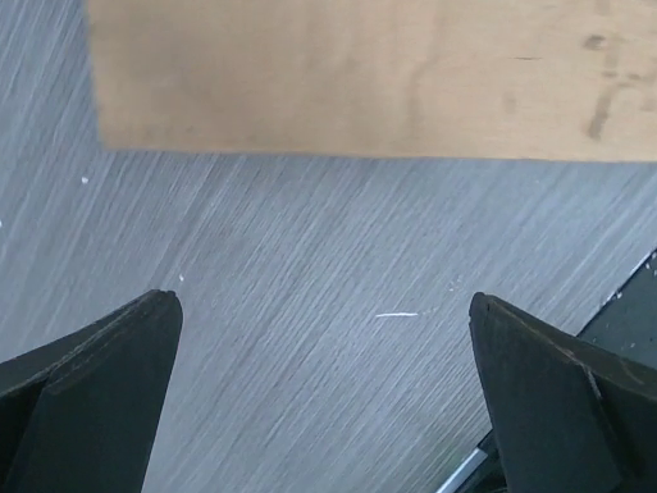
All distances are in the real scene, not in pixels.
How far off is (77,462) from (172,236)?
0.20 m

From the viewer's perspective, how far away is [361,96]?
6.11 inches

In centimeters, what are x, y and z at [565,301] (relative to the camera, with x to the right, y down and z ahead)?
(13.9, 3.2, 29.3)

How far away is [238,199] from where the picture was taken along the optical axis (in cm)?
27.1

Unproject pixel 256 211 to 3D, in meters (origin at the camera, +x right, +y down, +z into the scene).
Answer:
(-0.039, -0.019, 0.274)

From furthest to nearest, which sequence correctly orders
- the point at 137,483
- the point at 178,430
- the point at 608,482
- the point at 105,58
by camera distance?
the point at 178,430
the point at 105,58
the point at 137,483
the point at 608,482

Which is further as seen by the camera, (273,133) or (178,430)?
(178,430)

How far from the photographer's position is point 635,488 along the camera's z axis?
0.07 meters

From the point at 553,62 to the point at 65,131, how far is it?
9.09 inches

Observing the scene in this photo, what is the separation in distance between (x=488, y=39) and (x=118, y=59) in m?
0.11

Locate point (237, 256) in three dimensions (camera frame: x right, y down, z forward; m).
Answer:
(-0.051, 0.006, 0.283)

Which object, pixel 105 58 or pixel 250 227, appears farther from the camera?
pixel 250 227

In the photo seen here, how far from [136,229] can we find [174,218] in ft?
0.07

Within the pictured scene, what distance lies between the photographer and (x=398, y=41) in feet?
0.49

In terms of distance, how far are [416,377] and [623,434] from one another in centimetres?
24.3

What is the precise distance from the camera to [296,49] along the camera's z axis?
150mm

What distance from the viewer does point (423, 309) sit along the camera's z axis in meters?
0.29

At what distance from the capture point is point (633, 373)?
8.6cm

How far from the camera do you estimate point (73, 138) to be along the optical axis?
26.0 cm

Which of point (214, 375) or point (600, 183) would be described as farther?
point (214, 375)

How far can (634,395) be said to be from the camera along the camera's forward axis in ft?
0.24

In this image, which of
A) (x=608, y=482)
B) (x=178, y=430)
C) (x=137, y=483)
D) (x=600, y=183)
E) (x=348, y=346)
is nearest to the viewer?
(x=608, y=482)

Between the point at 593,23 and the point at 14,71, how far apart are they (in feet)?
0.84
